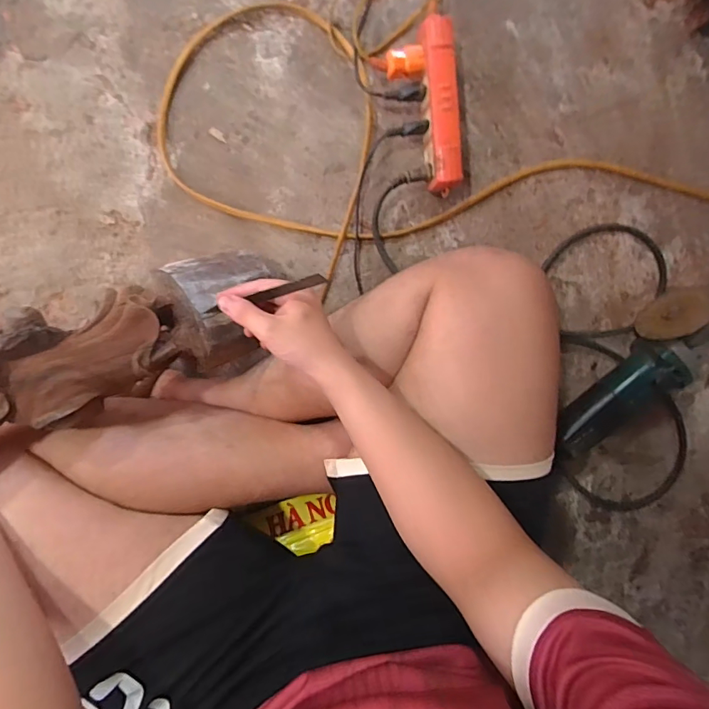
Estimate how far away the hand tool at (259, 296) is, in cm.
43.4
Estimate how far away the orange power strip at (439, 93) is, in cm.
57.2
